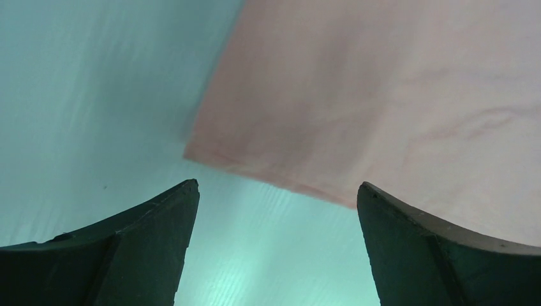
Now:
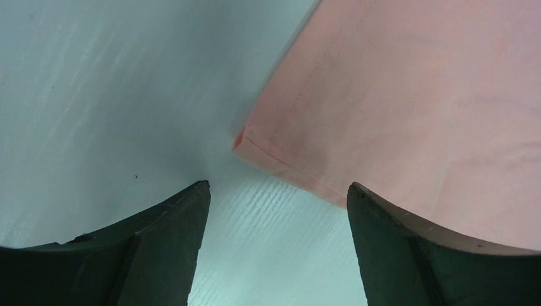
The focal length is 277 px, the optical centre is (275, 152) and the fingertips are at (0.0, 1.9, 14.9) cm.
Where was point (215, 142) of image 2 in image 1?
[168, 149]
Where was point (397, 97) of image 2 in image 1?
[337, 84]
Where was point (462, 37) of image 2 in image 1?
[396, 16]
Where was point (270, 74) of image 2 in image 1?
[205, 83]
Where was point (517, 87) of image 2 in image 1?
[466, 56]
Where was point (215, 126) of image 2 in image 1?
[164, 136]
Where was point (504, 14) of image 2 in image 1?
out of view
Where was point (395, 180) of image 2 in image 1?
[351, 162]
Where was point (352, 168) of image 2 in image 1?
[304, 157]
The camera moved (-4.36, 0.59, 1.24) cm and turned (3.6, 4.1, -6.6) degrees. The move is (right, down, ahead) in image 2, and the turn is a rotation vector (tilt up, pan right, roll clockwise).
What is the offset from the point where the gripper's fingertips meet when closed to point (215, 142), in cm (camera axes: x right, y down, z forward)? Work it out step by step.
In image 1: (168, 149)
Lens distortion: small
Corrected for the turn = (168, 149) rotated by (-3.6, -4.1, 6.6) degrees = (145, 153)
Parallax in x = 145 − 215 = -70 px
Pixels from centre = 145 − 275 = -130 px
Depth = (focal length × move right − pixels from centre × move ahead) ÷ parallax = (277 × (-4.36) − (-130) × 1.24) ÷ (-70) = (-1207.72 − (-161.2)) ÷ (-70) = -1046.52 ÷ (-70) = 15.0 cm
Right of the camera = (x − centre x) × depth ÷ focal length = (215 − 275) × 15.0 ÷ 277 = -3.2 cm
Down from the camera = (y − centre y) × depth ÷ focal length = (142 − 152) × 15.0 ÷ 277 = -0.5 cm
Offset = (right, down, depth) − fingertips = (-3.2, -0.5, 15.0) − (0.0, 1.9, 14.9) = (-3.2, -2.4, 0.1) cm
Between the fingers? no
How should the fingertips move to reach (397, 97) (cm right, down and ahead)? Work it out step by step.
In image 1: (337, 84)
Lens distortion: small
Corrected for the turn = (337, 84) rotated by (-3.6, -4.1, 6.6) degrees = (322, 109)
Parallax in x = 322 − 397 = -75 px
Pixels from centre = 322 − 275 = 47 px
Depth = (focal length × move right − pixels from centre × move ahead) ÷ parallax = (277 × (-4.36) − 47 × 1.24) ÷ (-75) = (-1207.72 − 58.28) ÷ (-75) = -1266 ÷ (-75) = 16.9 cm
Right of the camera = (x − centre x) × depth ÷ focal length = (397 − 275) × 16.9 ÷ 277 = 7.4 cm
Down from the camera = (y − centre y) × depth ÷ focal length = (97 − 152) × 16.9 ÷ 277 = -3.4 cm
Offset = (right, down, depth) − fingertips = (7.4, -3.4, 16.9) − (0.0, 1.9, 14.9) = (7.4, -5.3, 2.0) cm
Between the fingers? no
